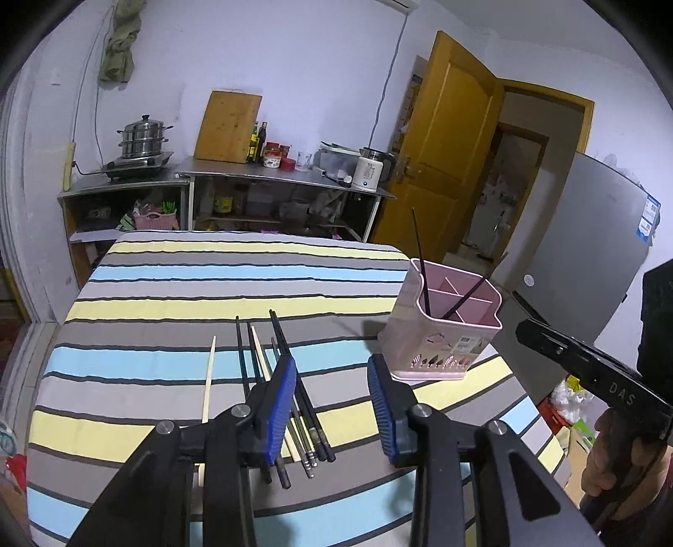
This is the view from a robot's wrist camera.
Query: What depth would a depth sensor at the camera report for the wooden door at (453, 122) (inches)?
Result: The wooden door at (453, 122) lies at roughly 51.3 inches from the camera.
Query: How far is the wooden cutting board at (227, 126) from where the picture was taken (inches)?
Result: In camera coordinates, the wooden cutting board at (227, 126) has a depth of 45.7 inches.
